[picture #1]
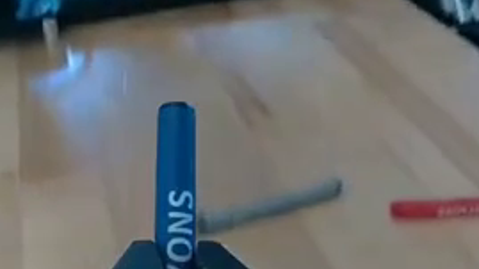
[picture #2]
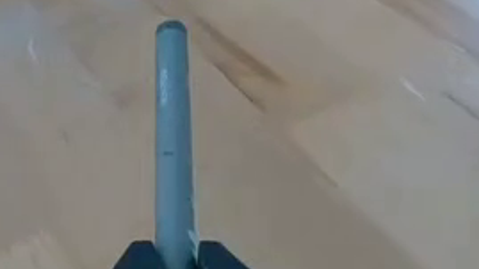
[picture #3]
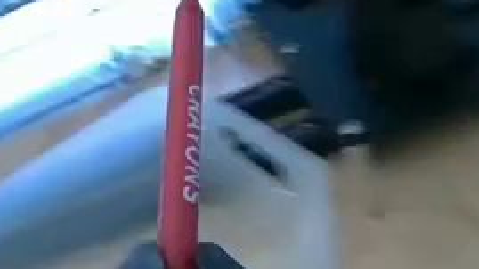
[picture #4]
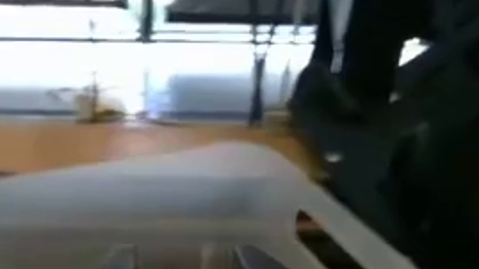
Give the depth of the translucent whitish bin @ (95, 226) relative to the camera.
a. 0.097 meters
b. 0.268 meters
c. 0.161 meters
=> b
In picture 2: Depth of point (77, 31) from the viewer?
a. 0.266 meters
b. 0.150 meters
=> a
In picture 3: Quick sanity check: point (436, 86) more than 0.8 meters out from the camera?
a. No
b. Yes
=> a
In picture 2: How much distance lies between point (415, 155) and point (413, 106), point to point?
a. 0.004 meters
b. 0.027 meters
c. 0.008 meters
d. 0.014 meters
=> b
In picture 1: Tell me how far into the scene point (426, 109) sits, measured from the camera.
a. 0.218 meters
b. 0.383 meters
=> b
